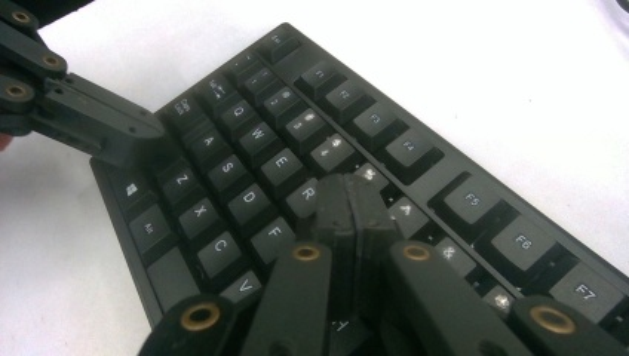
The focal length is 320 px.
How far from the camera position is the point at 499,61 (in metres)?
0.16

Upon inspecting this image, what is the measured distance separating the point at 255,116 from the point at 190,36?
0.12 m

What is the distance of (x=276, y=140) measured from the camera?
0.14 meters

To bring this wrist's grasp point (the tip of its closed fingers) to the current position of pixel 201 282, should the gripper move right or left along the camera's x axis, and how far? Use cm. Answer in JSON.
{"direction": "left", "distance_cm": 5.0}

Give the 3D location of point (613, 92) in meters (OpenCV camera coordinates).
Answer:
(0.130, -0.037, 0.138)

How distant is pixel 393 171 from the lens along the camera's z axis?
0.12 m

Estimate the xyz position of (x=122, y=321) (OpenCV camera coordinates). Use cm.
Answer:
(-7.9, 5.9, 13.2)

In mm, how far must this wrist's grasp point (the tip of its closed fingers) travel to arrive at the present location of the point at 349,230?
39

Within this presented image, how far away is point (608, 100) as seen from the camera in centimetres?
13.7

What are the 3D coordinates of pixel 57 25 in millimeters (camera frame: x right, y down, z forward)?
(-207, -124, 259)

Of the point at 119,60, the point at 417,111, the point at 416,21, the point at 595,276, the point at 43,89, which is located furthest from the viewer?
the point at 119,60

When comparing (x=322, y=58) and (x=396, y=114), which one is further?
(x=322, y=58)

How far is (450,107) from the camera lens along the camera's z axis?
0.496 ft

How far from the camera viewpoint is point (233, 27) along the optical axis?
0.706 feet

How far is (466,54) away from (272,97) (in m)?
0.10

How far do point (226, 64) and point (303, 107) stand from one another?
59 millimetres

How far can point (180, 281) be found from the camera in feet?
0.38

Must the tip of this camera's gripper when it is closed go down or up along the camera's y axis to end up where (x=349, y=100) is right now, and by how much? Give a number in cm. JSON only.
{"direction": "up", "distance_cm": 4.2}

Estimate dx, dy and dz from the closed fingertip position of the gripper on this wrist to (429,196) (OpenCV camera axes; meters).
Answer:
(0.032, -0.002, 0.000)

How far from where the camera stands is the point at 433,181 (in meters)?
0.11

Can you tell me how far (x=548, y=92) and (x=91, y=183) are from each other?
231mm

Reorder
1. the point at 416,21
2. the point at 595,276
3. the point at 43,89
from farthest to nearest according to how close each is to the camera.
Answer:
the point at 416,21
the point at 43,89
the point at 595,276

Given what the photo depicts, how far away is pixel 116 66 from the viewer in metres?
0.22

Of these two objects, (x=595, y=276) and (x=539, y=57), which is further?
(x=539, y=57)

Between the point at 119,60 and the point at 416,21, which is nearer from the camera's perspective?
the point at 416,21

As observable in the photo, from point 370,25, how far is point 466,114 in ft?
0.27

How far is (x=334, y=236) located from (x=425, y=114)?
102 mm
